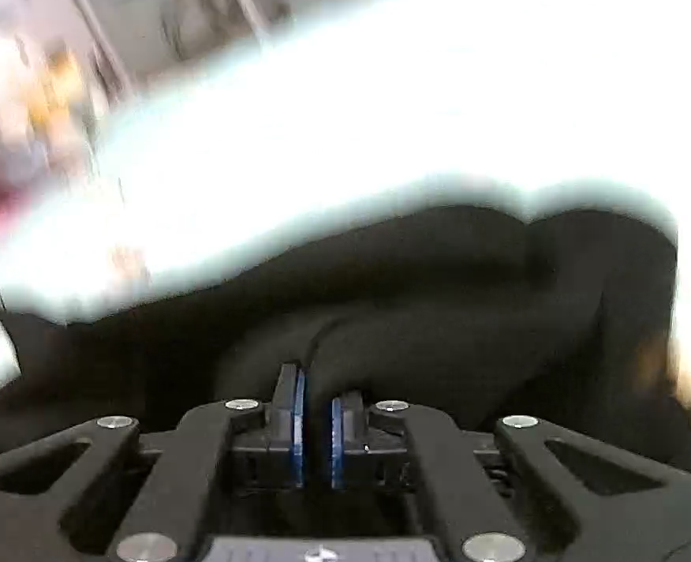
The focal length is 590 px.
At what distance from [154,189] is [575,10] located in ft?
2.35

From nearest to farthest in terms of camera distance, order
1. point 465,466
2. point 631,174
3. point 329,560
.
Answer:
point 329,560 → point 465,466 → point 631,174

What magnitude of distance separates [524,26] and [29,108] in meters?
1.15

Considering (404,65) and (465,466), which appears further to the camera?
(404,65)

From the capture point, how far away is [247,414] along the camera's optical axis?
0.327 ft

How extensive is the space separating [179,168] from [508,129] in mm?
562

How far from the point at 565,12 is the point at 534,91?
26.9cm

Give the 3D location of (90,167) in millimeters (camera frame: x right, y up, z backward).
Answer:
(-583, 253, -1239)

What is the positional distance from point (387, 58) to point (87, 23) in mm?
1993

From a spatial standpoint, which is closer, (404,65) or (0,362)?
(0,362)

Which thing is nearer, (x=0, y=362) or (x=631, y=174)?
(x=631, y=174)

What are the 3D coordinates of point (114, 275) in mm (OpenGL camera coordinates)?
(-291, 4, -705)

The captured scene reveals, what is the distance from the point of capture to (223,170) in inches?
32.65

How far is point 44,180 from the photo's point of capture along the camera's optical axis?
4.296ft

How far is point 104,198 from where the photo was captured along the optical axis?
0.98 meters

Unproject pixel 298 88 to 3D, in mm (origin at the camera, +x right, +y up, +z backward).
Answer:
(-82, 339, -1001)

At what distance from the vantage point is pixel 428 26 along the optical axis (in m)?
0.98

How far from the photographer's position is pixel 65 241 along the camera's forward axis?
2.981 ft

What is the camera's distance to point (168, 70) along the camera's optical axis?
2449 mm

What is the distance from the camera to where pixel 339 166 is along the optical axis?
67.2 centimetres

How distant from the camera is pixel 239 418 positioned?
0.322 ft

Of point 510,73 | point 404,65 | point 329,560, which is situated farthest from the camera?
point 404,65

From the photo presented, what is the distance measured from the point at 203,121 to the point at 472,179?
717 millimetres
